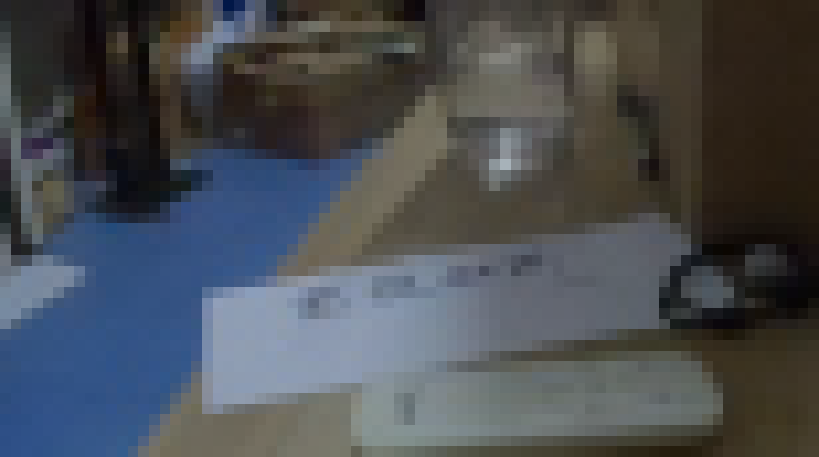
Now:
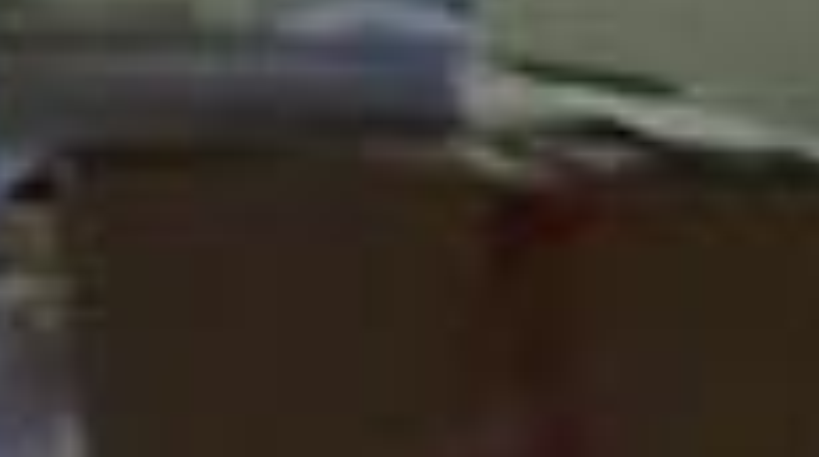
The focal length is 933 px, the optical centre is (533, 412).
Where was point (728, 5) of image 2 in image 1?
out of view
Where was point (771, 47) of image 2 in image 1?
out of view
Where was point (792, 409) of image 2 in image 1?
out of view
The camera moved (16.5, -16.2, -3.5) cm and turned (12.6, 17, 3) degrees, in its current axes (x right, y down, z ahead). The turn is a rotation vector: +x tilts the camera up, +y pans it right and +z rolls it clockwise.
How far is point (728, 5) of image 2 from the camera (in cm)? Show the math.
Match in image 1: out of view, so can't triangulate
Depth ≈ 362.0 cm
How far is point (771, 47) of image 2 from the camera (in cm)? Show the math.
Match in image 1: out of view, so can't triangulate
Depth ≈ 370.0 cm
